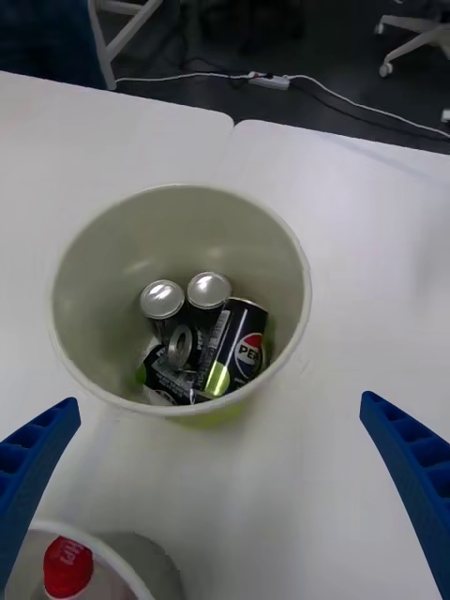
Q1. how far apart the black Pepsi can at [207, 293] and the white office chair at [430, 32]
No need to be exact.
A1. ~244 centimeters

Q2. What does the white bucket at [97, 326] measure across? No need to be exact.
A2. ~20 centimeters

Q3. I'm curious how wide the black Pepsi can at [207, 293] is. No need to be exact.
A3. ~4 centimeters

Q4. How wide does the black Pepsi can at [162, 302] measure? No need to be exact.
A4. ~4 centimeters

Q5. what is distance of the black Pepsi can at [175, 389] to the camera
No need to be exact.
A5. ~41 centimeters

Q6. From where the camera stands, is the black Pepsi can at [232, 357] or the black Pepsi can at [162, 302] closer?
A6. the black Pepsi can at [232, 357]

